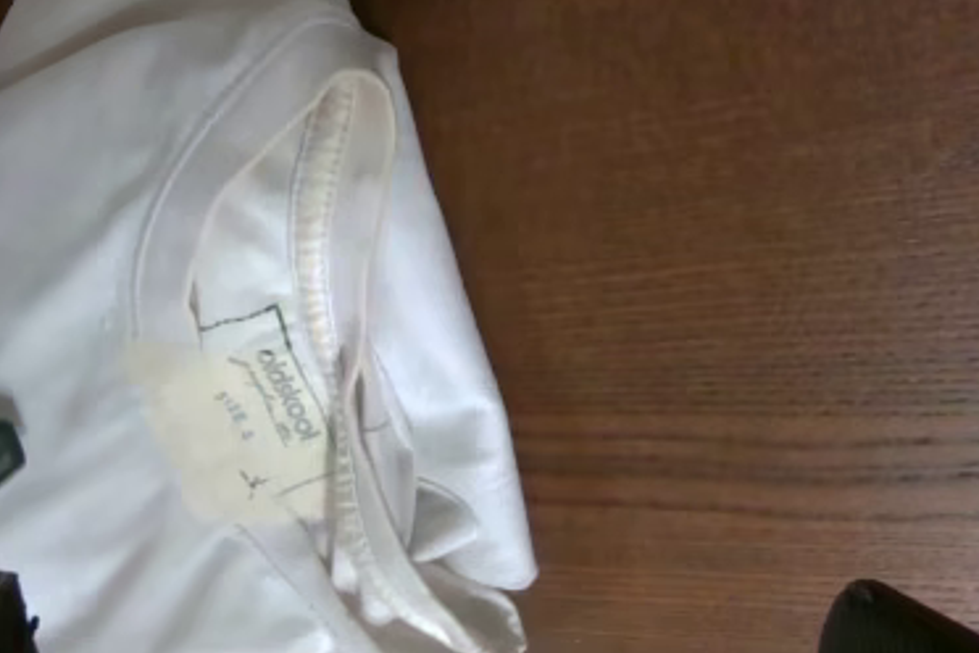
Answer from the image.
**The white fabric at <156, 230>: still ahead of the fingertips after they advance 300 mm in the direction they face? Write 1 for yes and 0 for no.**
0

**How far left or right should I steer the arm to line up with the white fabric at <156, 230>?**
From here, 6.9 cm left.

